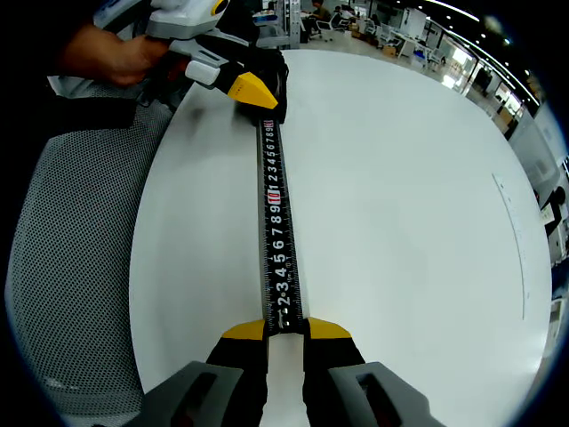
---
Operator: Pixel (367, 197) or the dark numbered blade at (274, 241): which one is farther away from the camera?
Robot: pixel (367, 197)
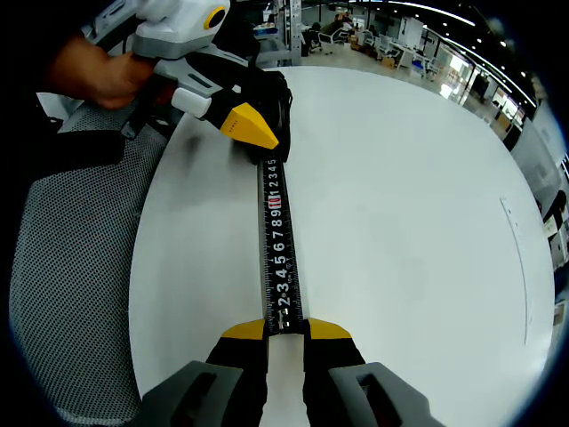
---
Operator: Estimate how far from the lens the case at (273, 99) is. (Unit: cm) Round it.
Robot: 16cm
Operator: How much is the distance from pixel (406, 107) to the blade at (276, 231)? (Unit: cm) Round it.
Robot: 36cm
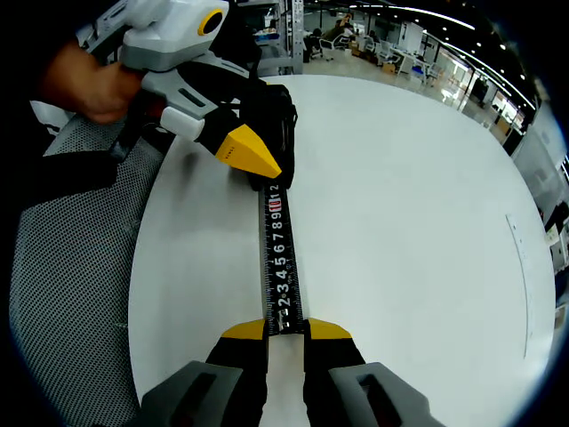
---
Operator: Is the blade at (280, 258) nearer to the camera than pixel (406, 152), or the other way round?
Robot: the blade at (280, 258)
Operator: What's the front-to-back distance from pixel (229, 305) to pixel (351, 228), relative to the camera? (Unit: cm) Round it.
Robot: 3cm
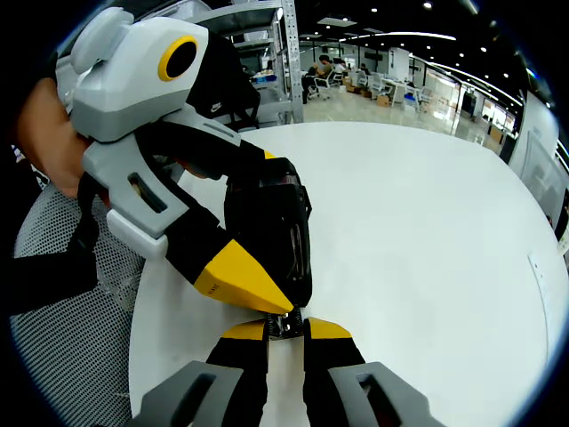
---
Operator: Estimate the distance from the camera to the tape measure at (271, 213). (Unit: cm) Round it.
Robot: 11cm
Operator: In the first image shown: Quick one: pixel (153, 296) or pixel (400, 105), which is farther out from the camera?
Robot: pixel (400, 105)
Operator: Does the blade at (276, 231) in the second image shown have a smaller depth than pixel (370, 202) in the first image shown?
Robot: yes
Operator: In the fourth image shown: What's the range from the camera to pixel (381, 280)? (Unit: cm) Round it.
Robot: 14cm
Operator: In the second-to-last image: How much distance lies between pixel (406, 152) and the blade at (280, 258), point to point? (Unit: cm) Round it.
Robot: 23cm
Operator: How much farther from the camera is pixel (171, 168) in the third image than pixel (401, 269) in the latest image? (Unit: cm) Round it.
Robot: 7cm
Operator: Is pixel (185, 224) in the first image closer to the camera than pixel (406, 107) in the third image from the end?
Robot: yes
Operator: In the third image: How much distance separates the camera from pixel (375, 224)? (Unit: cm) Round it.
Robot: 16cm
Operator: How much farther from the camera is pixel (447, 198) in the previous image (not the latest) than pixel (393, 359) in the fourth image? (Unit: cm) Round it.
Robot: 8cm
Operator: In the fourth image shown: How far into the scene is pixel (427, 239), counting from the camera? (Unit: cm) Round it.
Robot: 16cm
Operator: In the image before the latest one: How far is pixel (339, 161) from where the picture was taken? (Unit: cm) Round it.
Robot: 20cm
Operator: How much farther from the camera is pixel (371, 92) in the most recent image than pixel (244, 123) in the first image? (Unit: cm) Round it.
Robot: 280cm
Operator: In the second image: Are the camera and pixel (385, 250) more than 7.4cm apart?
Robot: yes
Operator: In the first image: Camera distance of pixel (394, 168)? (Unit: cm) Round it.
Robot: 17cm
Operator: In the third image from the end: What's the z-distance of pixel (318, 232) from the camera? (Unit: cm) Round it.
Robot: 16cm
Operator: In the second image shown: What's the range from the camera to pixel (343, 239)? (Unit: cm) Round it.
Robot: 15cm
